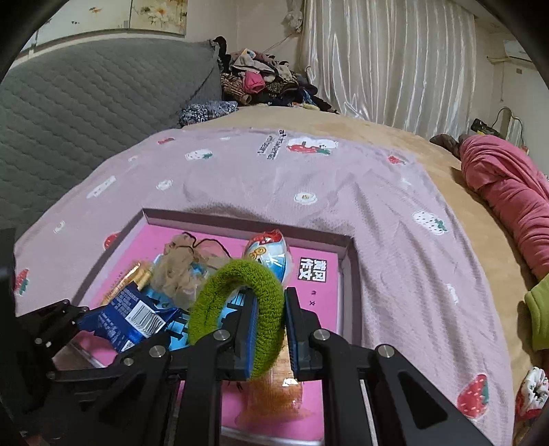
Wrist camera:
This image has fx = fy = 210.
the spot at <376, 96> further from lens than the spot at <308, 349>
Yes.

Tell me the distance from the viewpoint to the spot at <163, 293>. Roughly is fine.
189 mm.

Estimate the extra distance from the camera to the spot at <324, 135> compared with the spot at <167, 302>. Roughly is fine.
497 mm.

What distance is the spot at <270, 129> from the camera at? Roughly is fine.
646 mm.

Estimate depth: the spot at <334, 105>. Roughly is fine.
1800 mm.

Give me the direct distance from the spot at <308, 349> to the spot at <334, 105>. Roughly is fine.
2330 mm.

